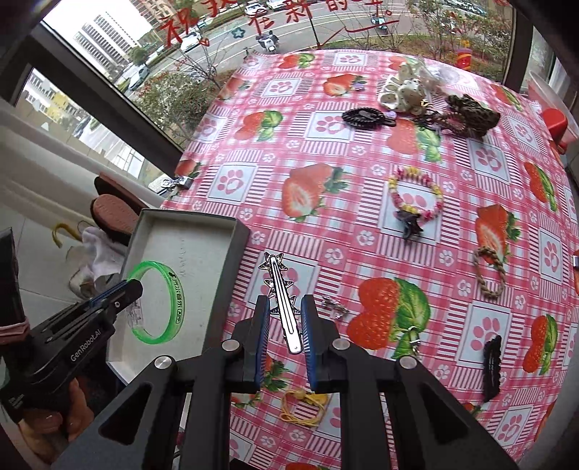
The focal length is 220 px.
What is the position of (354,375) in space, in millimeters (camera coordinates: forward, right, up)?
(59, 22, -40)

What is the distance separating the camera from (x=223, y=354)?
0.230 ft

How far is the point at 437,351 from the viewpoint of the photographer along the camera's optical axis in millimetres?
173

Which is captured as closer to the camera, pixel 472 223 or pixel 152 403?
pixel 152 403

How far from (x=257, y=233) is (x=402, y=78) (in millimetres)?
344

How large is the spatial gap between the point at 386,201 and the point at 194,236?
26.2 centimetres

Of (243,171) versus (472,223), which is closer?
(472,223)

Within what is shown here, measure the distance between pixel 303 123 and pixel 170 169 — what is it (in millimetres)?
647

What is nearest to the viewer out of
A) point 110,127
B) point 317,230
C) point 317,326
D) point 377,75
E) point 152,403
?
point 152,403

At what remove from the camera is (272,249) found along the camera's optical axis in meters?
0.266

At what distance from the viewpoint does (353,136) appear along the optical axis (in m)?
0.278

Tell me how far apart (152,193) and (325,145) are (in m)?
0.677

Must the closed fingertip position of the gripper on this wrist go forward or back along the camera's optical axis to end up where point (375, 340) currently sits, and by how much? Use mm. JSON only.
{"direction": "forward", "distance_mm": 71}

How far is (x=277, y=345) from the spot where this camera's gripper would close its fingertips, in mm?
125

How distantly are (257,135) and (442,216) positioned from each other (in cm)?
30.3

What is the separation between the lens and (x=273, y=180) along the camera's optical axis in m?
0.298

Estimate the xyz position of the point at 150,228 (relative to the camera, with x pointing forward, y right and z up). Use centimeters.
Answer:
(34.7, -23.7, 3.2)

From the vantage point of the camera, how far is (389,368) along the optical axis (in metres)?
0.064

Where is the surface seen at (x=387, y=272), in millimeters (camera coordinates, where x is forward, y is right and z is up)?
(216, 110, -28)

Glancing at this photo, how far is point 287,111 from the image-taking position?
33.7 cm

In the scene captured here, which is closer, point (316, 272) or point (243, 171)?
point (316, 272)

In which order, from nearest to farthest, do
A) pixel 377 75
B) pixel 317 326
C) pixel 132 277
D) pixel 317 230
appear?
pixel 317 326 → pixel 132 277 → pixel 317 230 → pixel 377 75

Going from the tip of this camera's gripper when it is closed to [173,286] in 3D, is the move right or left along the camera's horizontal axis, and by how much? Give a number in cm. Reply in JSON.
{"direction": "left", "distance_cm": 9.0}

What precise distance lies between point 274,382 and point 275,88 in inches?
19.92

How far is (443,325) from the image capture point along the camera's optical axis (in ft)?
0.585

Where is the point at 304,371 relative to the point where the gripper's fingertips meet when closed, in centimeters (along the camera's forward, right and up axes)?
(8.3, 2.2, -9.8)

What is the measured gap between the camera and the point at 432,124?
24.5cm
